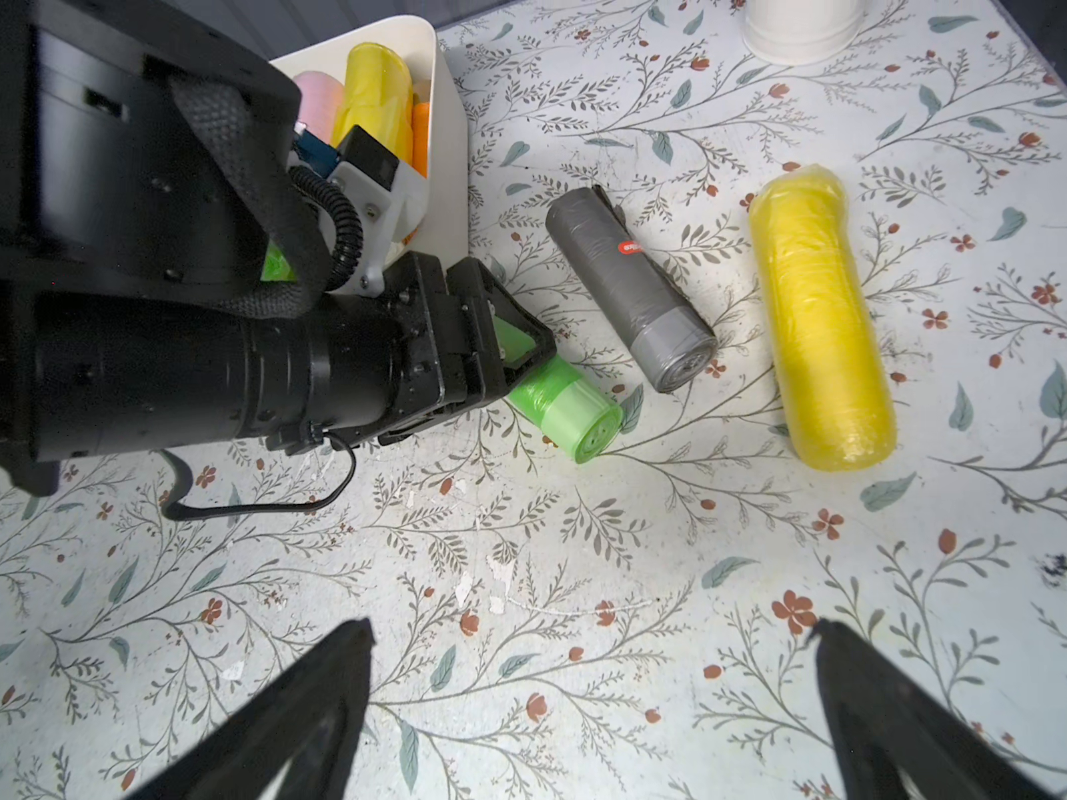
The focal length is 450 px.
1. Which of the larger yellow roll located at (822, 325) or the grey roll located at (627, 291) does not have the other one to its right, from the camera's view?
The larger yellow roll.
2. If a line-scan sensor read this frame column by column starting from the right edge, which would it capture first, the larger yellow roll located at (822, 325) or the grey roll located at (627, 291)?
The larger yellow roll.
